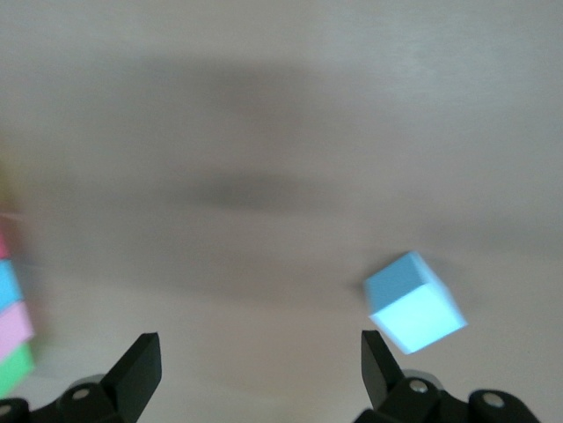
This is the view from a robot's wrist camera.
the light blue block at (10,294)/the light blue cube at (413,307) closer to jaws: The light blue cube.
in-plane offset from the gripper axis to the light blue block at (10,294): 342 mm left; 78 mm down.
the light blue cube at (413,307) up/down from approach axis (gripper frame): 41 mm down.
